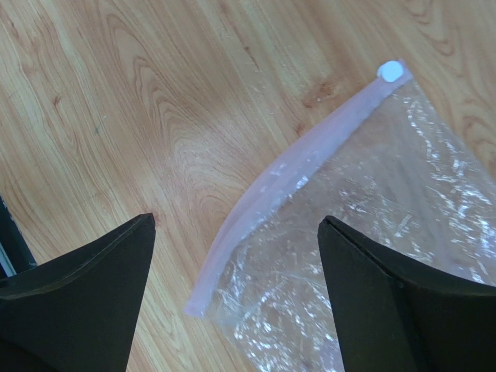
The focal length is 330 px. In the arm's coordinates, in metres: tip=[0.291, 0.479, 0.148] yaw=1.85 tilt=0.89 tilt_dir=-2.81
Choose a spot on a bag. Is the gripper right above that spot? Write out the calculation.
Bag: pixel (387, 173)
Where the gripper would land: (247, 207)
Error right in the image ~ 0.111 m
Error up in the image ~ 0.025 m
Image right, in the arm's axes = (cos(yaw), sin(yaw)) = (cos(1.85), sin(1.85)) = (-0.276, 0.961)
Image up, in the arm's axes = (-sin(yaw), cos(yaw)) = (-0.961, -0.276)
Move = error right * image right + error up * image up = 0.111 * (-0.276, 0.961) + 0.025 * (-0.961, -0.276) = (-0.055, 0.100) m
Goal = tip + move = (0.291, 0.479) + (-0.055, 0.100) = (0.236, 0.579) m
Distance to move = sqrt((-0.055)**2 + 0.100**2) = 0.114 m
Lined up (within 0.02 m)? 0.114 >= 0.02, so no
